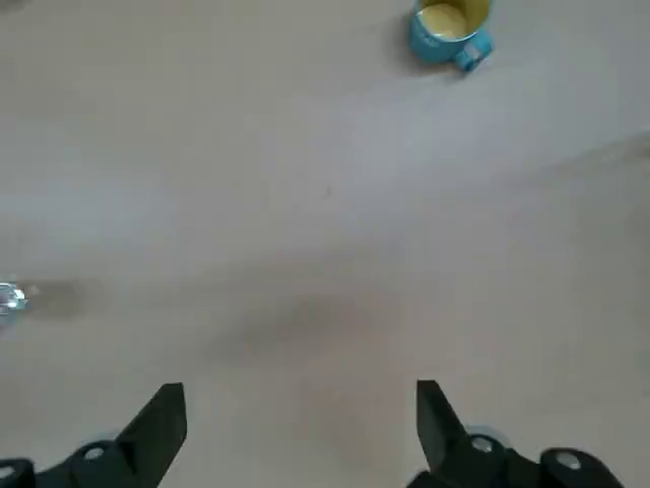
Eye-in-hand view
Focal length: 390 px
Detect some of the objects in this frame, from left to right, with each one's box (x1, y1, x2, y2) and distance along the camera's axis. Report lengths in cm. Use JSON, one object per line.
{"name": "clear glass object", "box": [0, 282, 28, 324], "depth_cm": 60.3}
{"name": "blue mug", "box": [409, 0, 493, 71], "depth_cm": 45.7}

